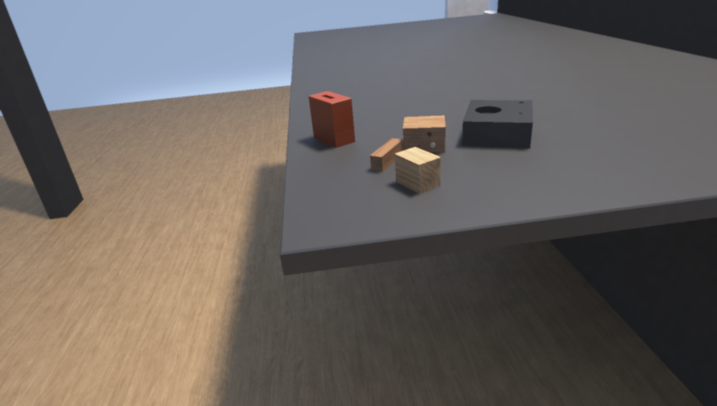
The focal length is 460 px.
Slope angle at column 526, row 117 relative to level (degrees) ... 0 deg
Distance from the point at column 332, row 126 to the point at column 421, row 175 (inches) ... 8.6 in
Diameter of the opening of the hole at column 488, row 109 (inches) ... 1.6 in
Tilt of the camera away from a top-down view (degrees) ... 63 deg
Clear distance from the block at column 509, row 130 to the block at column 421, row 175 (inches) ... 4.8 in
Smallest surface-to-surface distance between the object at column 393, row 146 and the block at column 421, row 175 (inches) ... 1.5 in
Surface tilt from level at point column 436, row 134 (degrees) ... 90 deg
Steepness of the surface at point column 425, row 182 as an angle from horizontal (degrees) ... 90 deg
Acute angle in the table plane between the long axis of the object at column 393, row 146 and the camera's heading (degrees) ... 31 deg
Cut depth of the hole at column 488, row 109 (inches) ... 0.4 in
